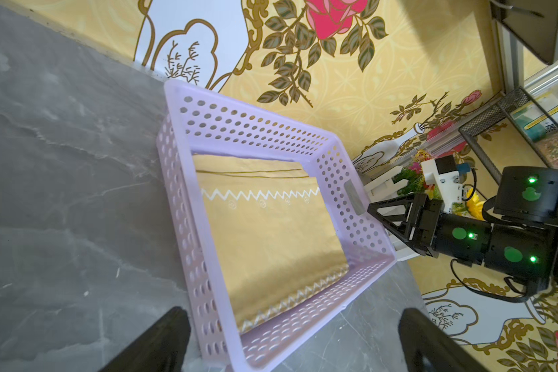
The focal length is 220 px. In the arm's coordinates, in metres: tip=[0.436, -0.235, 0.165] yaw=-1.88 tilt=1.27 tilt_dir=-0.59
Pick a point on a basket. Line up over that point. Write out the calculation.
Basket: at (210, 123)
Where the gripper would land: (164, 355)
Gap right in the image ≈ -0.036 m (as if seen from straight overhead; perspective puts the point's pixel right of the landing spot)
Gap up in the image ≈ 0.226 m
Image right, in the arm's axes = (cos(yaw), sin(yaw)) = (cos(-1.88), sin(-1.88)) = (-0.304, -0.953)
Image up, in the arm's axes = (-sin(yaw), cos(yaw)) = (0.953, -0.304)
Move = gap right * image right + gap up * image up = -0.036 * (-0.304, -0.953) + 0.226 * (0.953, -0.304) = (0.226, -0.034) m
New position = tip + move = (0.436, -0.235) + (0.226, -0.034) = (0.662, -0.269) m
Length of the move = sqrt(0.226^2 + (-0.034)^2) = 0.229 m
Lined up already (within 0.02 m)? 0.229 >= 0.02, so no
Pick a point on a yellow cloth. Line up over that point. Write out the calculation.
Yellow cloth: at (281, 255)
Where the gripper would land: (164, 355)
Gap right in the image ≈ 0.107 m
Gap up in the image ≈ 0.110 m
Image right, in the arm's axes = (cos(yaw), sin(yaw)) = (cos(-1.88), sin(-1.88)) = (-0.304, -0.953)
Image up, in the arm's axes = (-sin(yaw), cos(yaw)) = (0.953, -0.304)
Move = gap right * image right + gap up * image up = 0.107 * (-0.304, -0.953) + 0.110 * (0.953, -0.304) = (0.072, -0.135) m
New position = tip + move = (0.436, -0.235) + (0.072, -0.135) = (0.508, -0.370) m
Length of the move = sqrt(0.072^2 + (-0.135)^2) = 0.153 m
Lined up already (within 0.02 m)? 0.153 >= 0.02, so no
